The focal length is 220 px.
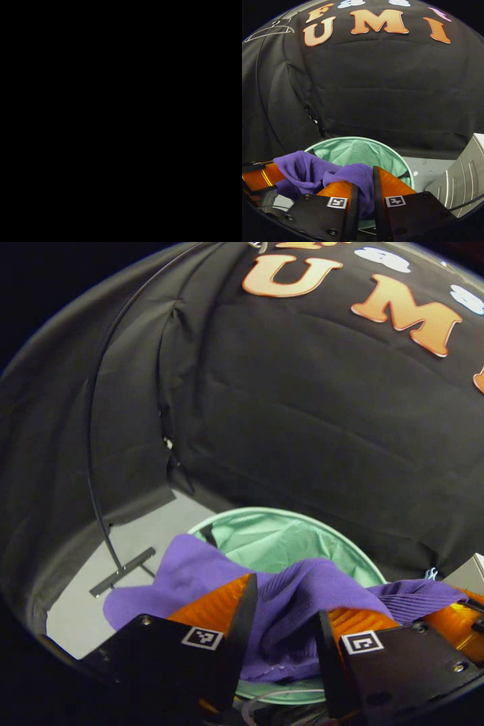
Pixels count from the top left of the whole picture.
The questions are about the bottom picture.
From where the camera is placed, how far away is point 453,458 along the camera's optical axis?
0.45m

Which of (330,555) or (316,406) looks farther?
(316,406)

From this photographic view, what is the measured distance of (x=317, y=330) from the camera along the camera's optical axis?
1.458 feet

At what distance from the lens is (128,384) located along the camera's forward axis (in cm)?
60.0

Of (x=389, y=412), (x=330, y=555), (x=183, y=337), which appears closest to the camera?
(x=330, y=555)

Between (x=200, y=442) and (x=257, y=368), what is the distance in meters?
0.36

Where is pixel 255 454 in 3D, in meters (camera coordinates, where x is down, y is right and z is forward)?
(-0.111, 0.044, 0.713)

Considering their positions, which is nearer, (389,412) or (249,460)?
(389,412)

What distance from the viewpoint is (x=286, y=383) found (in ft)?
1.85

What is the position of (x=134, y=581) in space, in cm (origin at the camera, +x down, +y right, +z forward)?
(36.6, -39.6, 60.7)

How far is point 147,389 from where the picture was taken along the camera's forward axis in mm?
659

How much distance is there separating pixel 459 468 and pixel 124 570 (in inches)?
49.01

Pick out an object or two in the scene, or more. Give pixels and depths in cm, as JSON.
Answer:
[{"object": "green hamper", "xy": [291, 538], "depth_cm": 38.3}]

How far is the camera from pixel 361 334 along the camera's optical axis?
0.40m

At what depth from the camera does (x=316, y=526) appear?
363 mm

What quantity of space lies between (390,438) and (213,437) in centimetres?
59.2

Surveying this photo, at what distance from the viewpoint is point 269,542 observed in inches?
15.26

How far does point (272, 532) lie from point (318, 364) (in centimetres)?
52.7
